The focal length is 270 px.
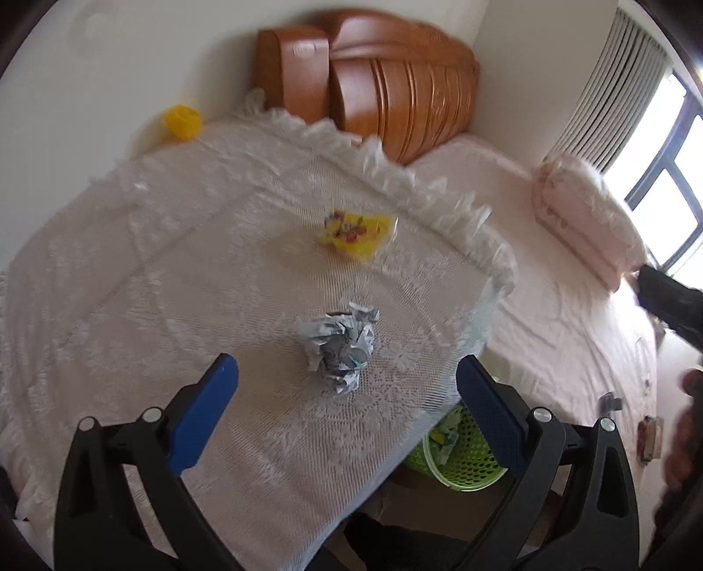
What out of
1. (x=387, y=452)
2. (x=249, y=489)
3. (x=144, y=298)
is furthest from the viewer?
(x=144, y=298)

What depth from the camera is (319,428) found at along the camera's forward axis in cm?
18.5

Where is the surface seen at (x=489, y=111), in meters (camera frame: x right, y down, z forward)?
(0.898, -1.100, 1.273)

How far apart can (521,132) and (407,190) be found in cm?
158.0

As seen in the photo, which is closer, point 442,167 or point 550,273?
point 550,273

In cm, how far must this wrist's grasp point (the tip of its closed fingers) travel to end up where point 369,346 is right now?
4.6

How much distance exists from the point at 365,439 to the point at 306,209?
0.819 feet

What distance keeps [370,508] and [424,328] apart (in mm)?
886

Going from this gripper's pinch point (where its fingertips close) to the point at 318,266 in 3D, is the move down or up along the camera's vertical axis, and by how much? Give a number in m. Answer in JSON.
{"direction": "up", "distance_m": 0.054}

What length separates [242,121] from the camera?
42.4 cm

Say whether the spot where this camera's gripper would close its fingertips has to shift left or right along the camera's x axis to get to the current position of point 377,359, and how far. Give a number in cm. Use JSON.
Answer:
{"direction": "right", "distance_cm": 2.6}

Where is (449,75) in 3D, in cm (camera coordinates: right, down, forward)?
(44.3, -90.6, 84.2)

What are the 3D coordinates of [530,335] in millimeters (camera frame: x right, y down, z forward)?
(535, 146, 651)

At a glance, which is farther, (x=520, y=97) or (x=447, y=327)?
(x=520, y=97)

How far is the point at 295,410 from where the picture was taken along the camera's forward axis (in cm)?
19.0

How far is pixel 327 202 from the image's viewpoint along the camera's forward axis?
32.1cm

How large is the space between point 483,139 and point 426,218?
62.60 inches

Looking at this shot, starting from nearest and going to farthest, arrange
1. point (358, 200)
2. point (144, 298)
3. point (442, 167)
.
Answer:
point (144, 298), point (358, 200), point (442, 167)

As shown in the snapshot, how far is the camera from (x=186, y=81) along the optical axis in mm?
326

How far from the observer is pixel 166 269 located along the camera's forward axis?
0.762ft

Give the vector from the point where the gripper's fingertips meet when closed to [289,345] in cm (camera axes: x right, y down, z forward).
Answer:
(-4.7, 1.5, 8.8)

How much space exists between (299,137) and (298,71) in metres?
0.176

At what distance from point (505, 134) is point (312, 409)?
6.106 feet

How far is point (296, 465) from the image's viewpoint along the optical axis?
0.544 ft

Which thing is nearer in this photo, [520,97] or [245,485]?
[245,485]

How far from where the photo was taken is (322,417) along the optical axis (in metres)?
0.191

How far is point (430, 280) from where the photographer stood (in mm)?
281
